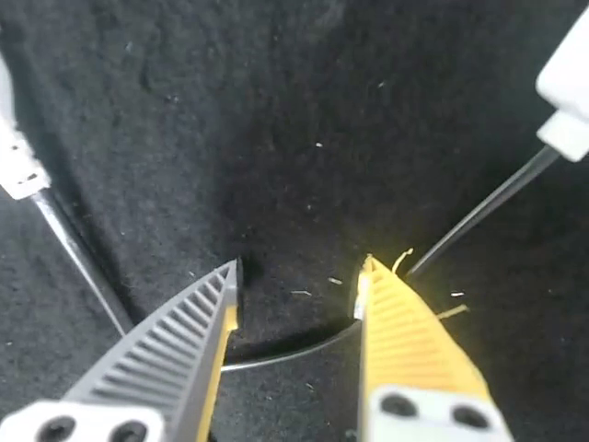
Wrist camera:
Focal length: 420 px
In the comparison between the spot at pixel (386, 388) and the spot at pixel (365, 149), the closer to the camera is the spot at pixel (386, 388).
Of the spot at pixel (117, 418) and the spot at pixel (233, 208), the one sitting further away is the spot at pixel (233, 208).
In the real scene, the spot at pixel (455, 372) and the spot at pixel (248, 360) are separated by 7.8 cm, point to point.
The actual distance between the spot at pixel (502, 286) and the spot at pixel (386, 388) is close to 7.4 cm.
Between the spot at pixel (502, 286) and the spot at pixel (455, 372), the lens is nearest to the spot at pixel (455, 372).
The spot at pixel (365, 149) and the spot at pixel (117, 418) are 8.5 cm apart.
